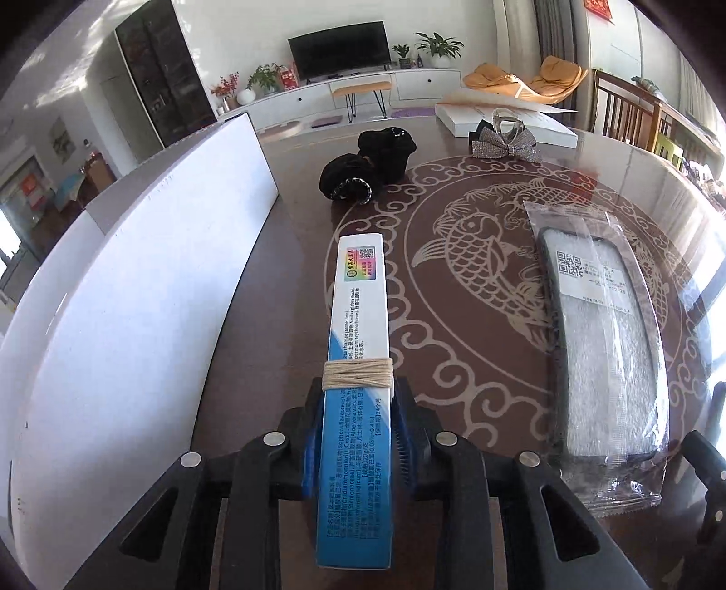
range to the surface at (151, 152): 2889 millimeters
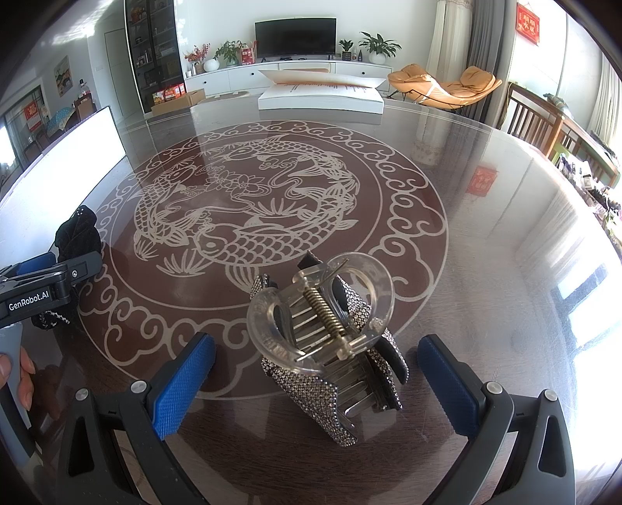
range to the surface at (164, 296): 129 millimeters
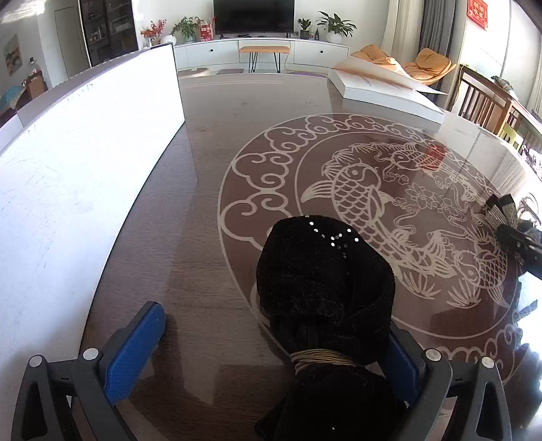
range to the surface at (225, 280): 123 millimeters
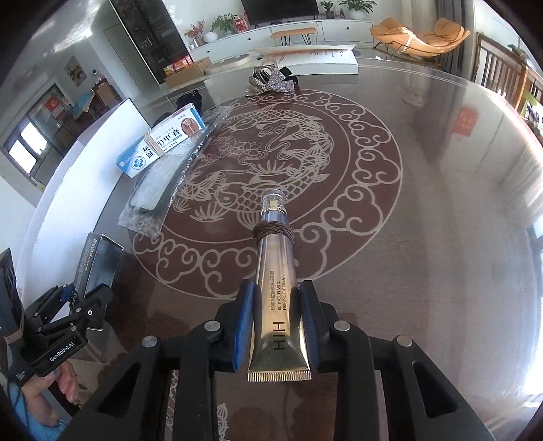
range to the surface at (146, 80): 2763 millimeters
